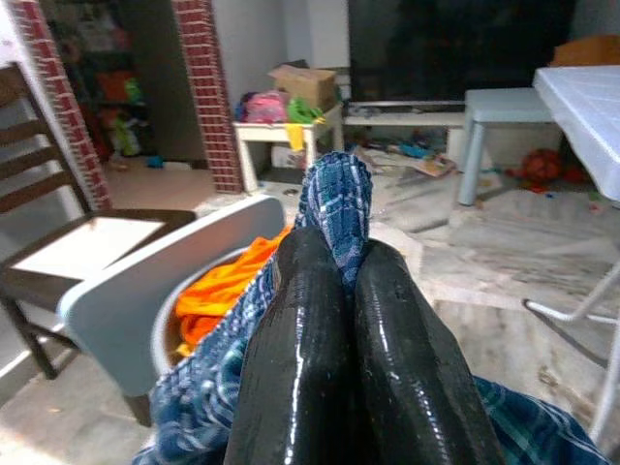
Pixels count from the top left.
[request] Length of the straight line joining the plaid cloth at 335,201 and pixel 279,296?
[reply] 2.8 centimeters.
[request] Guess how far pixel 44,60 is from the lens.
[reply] 110.6 centimeters.
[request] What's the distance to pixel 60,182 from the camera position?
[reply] 108.5 centimeters.
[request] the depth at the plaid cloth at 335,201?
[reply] 8.9 centimeters.
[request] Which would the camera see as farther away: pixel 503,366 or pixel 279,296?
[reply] Pixel 503,366.
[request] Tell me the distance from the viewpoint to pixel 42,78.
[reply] 111.0 centimeters.
